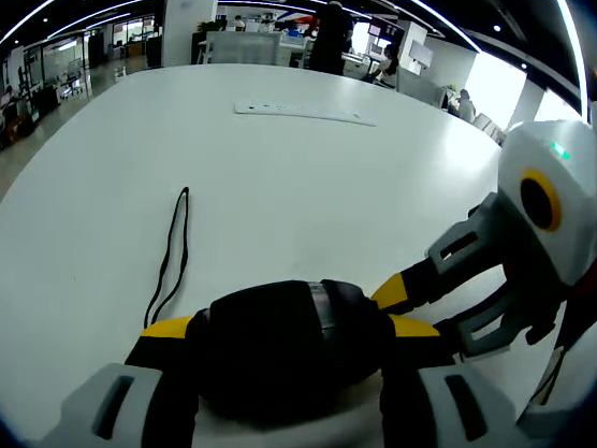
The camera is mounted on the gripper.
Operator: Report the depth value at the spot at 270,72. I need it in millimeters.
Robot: Somewhere near 665 mm.
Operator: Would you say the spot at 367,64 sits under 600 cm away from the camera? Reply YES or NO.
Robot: YES
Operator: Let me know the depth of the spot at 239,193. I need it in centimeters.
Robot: I'd estimate 22.0 cm.
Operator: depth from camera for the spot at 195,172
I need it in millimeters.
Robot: 230 mm from the camera.
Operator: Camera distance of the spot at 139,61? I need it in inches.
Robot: It's roughly 125.3 in from the lens.
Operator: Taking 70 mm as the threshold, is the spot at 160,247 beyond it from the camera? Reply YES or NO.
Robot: YES
